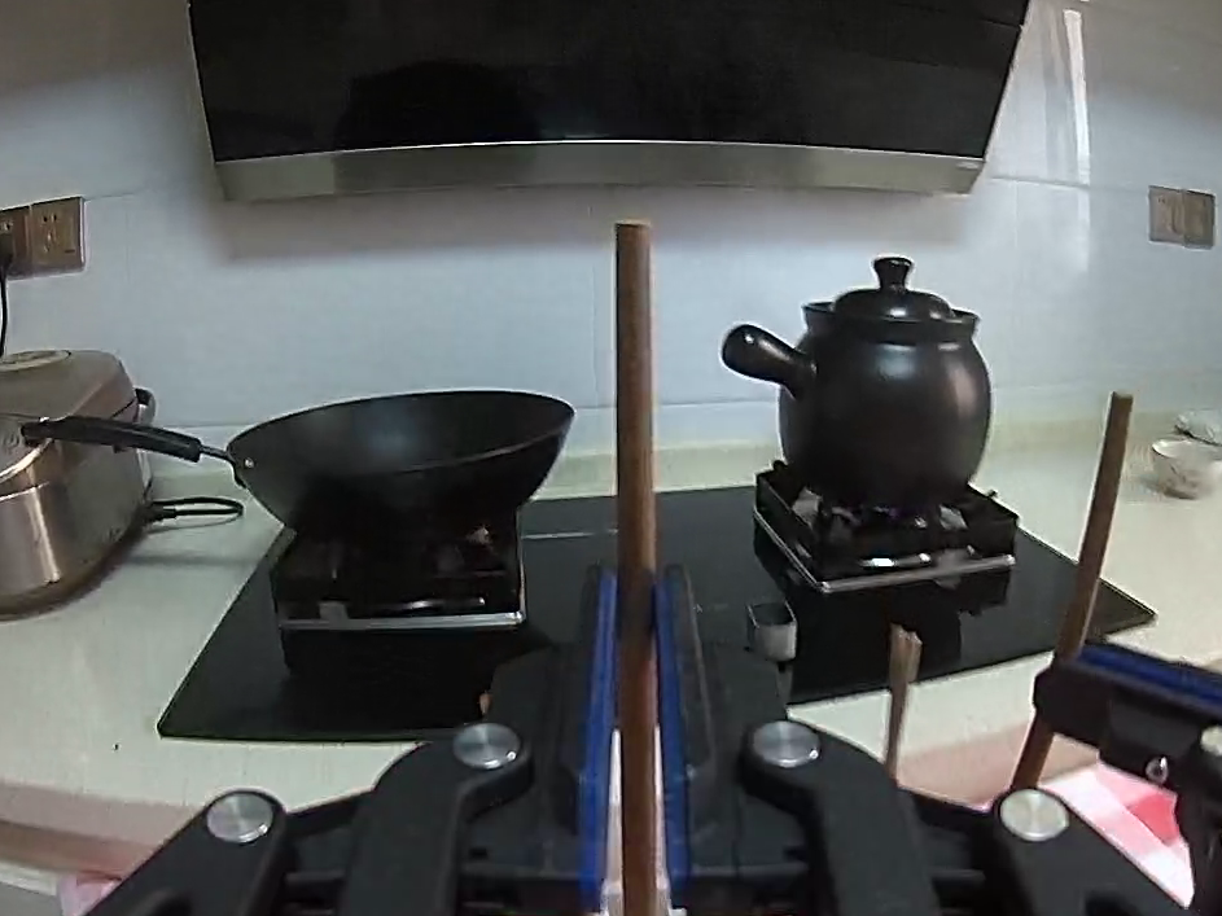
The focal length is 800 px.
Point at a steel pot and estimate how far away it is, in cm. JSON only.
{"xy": [888, 391], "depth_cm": 66.7}
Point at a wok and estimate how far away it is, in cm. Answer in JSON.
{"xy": [319, 485], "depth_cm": 55.6}
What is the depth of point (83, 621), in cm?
58.8
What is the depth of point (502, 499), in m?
0.63
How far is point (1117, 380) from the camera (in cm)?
113.1
